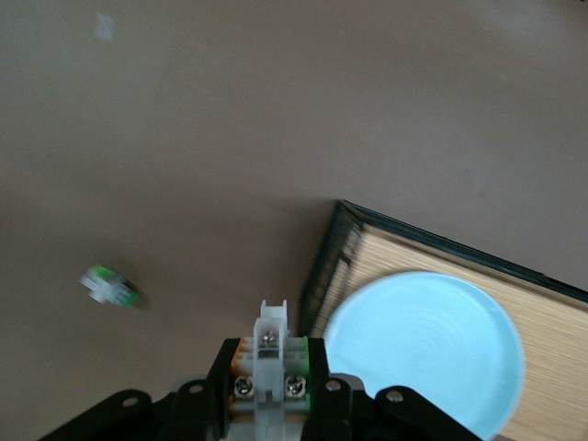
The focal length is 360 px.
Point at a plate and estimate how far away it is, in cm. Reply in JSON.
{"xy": [427, 333], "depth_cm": 32.2}
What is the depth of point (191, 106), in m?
0.472
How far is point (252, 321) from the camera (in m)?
0.510
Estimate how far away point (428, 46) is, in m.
0.448
